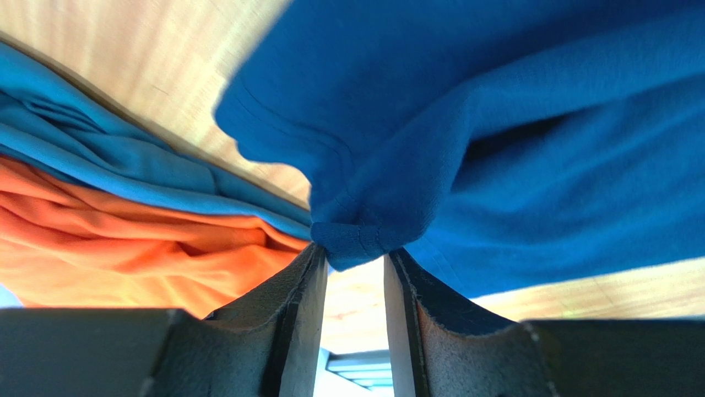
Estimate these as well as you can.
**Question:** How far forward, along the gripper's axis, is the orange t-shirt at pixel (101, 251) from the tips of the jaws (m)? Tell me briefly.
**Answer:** 0.012 m more.

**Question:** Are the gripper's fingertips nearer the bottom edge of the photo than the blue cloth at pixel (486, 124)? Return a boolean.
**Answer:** True.

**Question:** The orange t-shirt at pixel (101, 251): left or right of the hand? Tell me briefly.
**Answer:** Easy: left.

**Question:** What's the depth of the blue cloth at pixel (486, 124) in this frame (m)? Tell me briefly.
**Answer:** I'd estimate 0.120 m.

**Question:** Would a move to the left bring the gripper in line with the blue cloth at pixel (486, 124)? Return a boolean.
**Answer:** False

